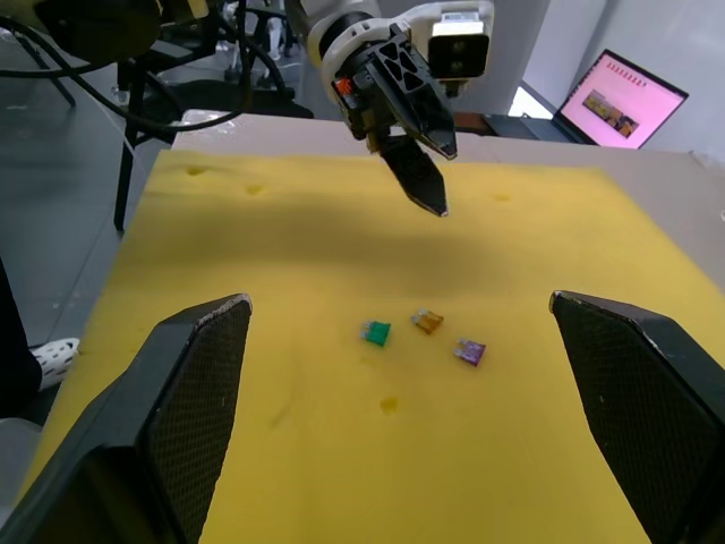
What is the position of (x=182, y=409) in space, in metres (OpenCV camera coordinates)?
(-0.027, 0.021, 0.065)

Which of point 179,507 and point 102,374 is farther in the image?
point 102,374

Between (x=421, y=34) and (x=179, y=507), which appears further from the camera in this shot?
(x=421, y=34)

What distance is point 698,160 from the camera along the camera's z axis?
66.2 centimetres

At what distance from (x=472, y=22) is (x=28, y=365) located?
98.1cm

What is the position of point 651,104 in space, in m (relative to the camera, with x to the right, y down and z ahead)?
(0.682, -0.386, 1.035)

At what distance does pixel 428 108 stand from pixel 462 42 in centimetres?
5.5

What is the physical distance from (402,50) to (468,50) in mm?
42

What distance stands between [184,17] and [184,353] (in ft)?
0.957

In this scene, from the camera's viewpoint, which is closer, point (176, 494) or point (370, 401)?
point (176, 494)

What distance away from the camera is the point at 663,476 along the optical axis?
0.217ft

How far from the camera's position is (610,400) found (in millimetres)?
80

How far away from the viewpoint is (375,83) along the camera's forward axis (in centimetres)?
25.9

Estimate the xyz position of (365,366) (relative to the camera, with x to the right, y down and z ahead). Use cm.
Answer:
(0.1, 6.1, 27.8)

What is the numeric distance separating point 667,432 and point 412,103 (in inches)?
8.61

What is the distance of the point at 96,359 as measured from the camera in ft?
0.842

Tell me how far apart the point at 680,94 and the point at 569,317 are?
117.5 cm

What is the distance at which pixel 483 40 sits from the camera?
0.265 meters

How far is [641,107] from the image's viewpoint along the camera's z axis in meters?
1.056

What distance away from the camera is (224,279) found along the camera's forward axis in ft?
1.040

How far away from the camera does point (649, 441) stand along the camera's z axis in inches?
2.71
